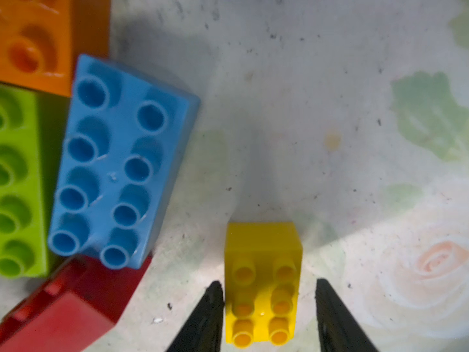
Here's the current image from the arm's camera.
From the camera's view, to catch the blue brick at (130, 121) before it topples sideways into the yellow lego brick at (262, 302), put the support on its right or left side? right
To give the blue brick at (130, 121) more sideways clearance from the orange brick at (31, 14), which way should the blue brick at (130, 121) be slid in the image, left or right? right
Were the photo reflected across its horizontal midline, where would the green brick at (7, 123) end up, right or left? left
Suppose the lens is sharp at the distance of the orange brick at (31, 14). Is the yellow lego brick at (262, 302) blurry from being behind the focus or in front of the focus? behind the focus
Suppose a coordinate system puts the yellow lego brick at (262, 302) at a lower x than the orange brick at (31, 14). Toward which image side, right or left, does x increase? left
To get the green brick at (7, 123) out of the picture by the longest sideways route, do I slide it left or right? right
